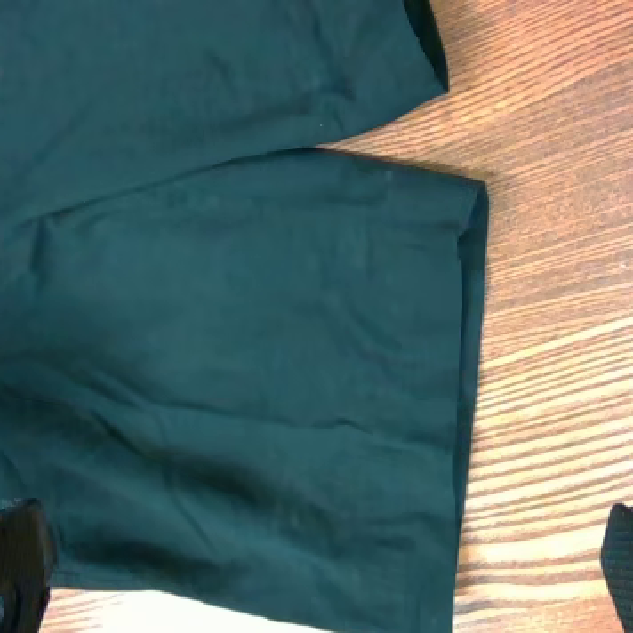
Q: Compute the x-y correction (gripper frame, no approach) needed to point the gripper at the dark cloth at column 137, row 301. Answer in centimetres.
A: 12.9 centimeters to the left and 6.9 centimeters down
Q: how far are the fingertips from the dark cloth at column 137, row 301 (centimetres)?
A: Approximately 29.9 centimeters
